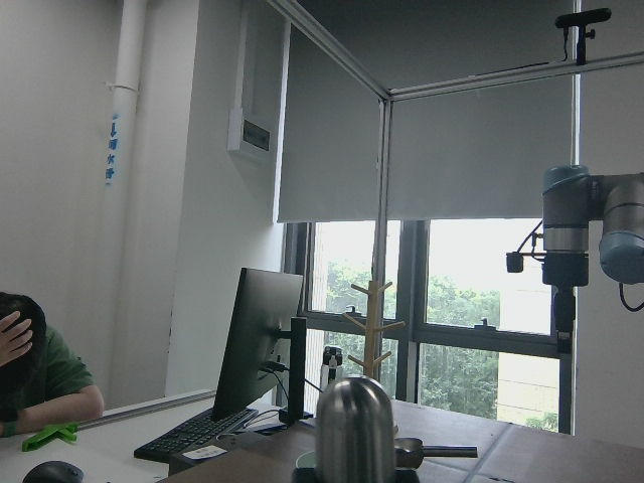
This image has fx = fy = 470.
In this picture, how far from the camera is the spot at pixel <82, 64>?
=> 2.65m.
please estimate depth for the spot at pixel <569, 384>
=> 2.38m.
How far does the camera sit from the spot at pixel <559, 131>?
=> 2.37m.
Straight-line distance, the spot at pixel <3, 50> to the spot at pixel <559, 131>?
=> 2.80m.
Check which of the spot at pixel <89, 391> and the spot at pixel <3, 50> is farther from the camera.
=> The spot at pixel <3, 50>.
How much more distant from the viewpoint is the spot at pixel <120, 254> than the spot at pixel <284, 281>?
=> 1.28m.
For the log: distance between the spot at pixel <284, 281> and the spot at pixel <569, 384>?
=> 1.87m.
